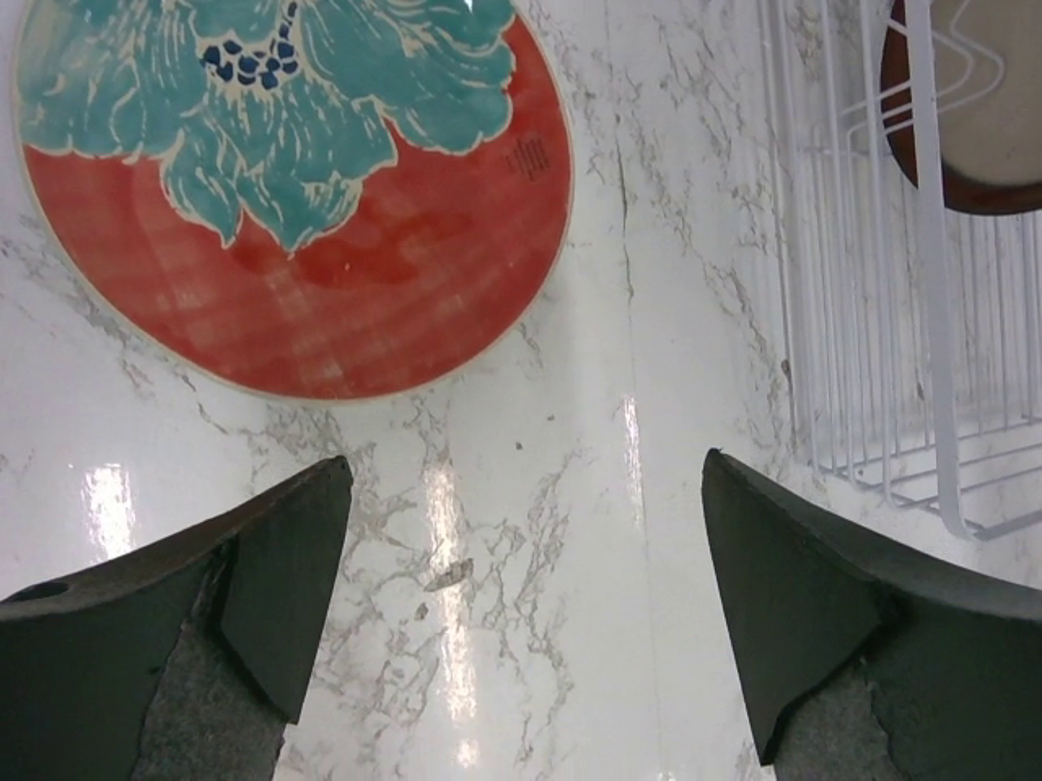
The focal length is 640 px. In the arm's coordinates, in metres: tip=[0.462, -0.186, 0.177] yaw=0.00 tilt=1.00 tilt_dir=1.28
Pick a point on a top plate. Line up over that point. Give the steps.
Top plate: at (313, 191)
Spot straight below the gripper: (390, 452)
Error right in the picture ≈ -0.037 m
Error up in the picture ≈ 0.112 m
Picture right, in the arm's axes = (cos(yaw), sin(yaw)) = (cos(0.00), sin(0.00)) = (1.000, 0.000)
Picture up, in the arm's axes = (-sin(yaw), cos(yaw)) = (0.000, 1.000)
Move = error right × picture right + error up × picture up = -0.037 × (1.000, 0.000) + 0.112 × (0.000, 1.000) = (-0.037, 0.112) m
New position = tip + move = (0.462, -0.186) + (-0.037, 0.112) = (0.425, -0.074) m
Length of the move = √((-0.037)² + 0.112²) = 0.118 m
Already lined up (within 0.02 m)? 0.118 ≥ 0.02, so no
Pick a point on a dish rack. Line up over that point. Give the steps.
Dish rack: at (870, 391)
Spot straight below the gripper: (390, 452)
Error right in the picture ≈ 0.321 m
Error up in the picture ≈ 0.034 m
Picture right, in the arm's axes = (cos(yaw), sin(yaw)) = (cos(0.00), sin(0.00)) = (1.000, 0.000)
Picture up, in the arm's axes = (-sin(yaw), cos(yaw)) = (0.000, 1.000)
Move = error right × picture right + error up × picture up = 0.321 × (1.000, 0.000) + 0.034 × (0.000, 1.000) = (0.321, 0.034) m
New position = tip + move = (0.462, -0.186) + (0.321, 0.034) = (0.783, -0.152) m
Length of the move = √(0.321² + 0.034²) = 0.323 m
Already lined up (within 0.02 m)? 0.323 ≥ 0.02, so no
